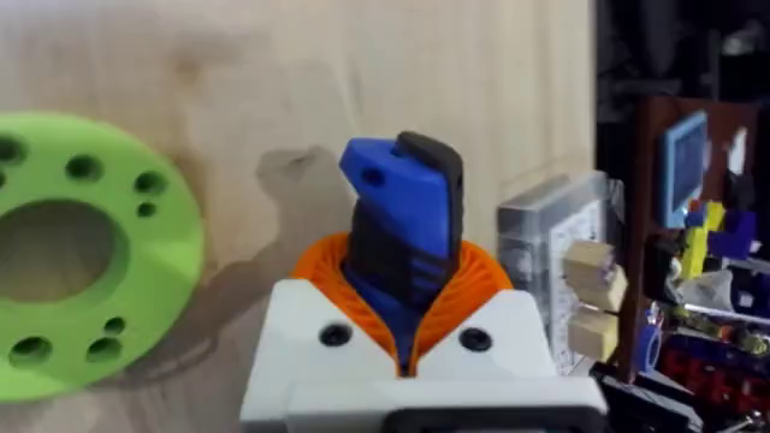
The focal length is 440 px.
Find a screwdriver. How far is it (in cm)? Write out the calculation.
Pixel: (400, 241)
Opposite edges: (345, 254), (458, 254)
Size in the image = 458 - 345 = 113 px
True size ≈ 4.2 cm
Distance from the camera = focal length * true size / size in the image = 440 * 4.2 / 113 = 16.4 cm
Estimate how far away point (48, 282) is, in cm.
14.6
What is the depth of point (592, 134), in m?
0.472
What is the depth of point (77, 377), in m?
0.139
